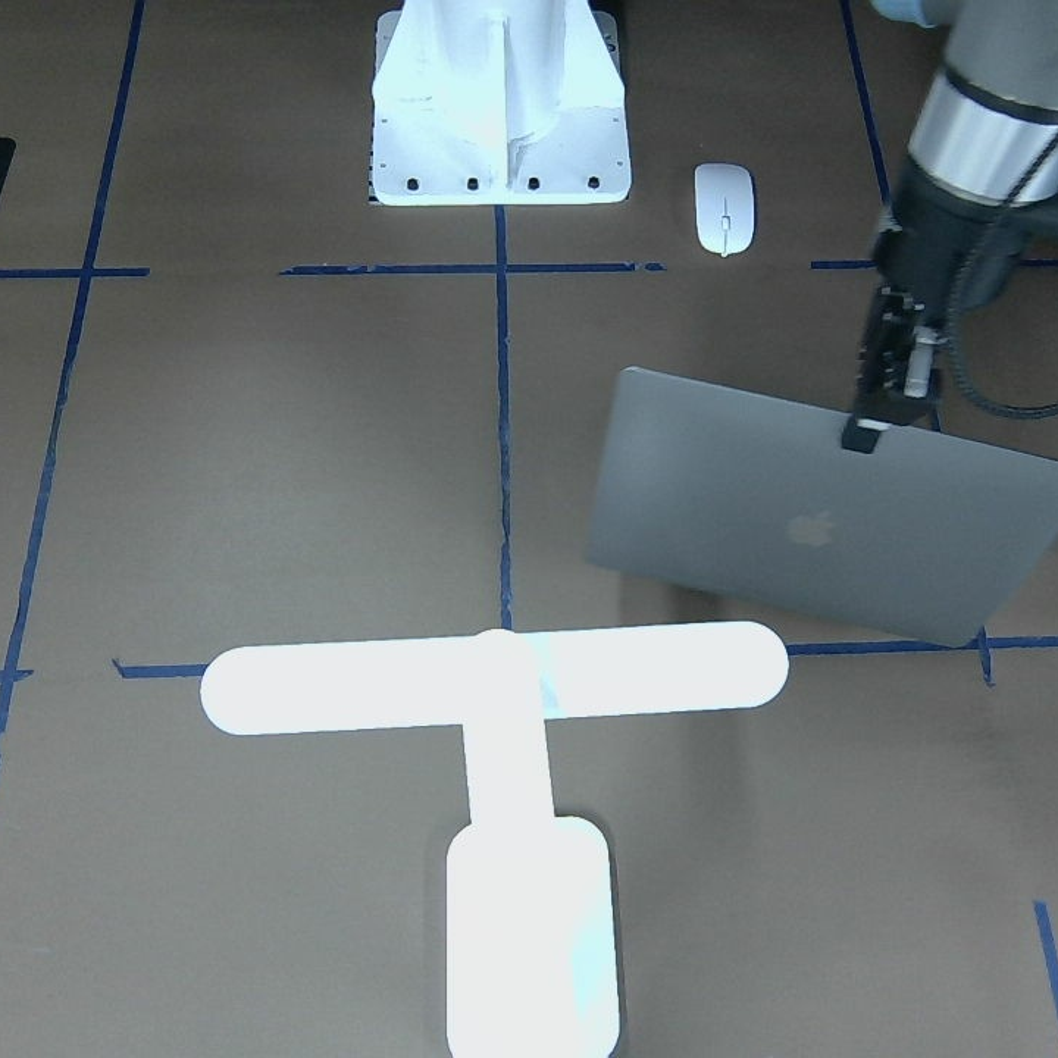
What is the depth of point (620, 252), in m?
1.01
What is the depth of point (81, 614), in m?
0.84
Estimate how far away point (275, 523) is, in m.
0.88
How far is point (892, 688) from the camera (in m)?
0.84
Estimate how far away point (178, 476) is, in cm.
88.8
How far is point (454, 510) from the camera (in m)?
0.89
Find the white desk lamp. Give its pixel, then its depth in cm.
(531, 960), 42.5 cm
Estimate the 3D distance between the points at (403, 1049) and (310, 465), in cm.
47.8
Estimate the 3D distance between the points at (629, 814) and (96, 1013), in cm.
40.7
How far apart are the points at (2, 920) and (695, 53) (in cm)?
106.0
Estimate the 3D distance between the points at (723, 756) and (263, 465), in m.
0.47
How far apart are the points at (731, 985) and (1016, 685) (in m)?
0.34
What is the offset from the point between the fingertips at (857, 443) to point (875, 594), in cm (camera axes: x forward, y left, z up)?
10.4, -4.2, -10.1
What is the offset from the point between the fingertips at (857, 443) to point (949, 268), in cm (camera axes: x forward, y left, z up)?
-13.4, -0.9, 7.5
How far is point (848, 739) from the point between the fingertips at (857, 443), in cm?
28.8
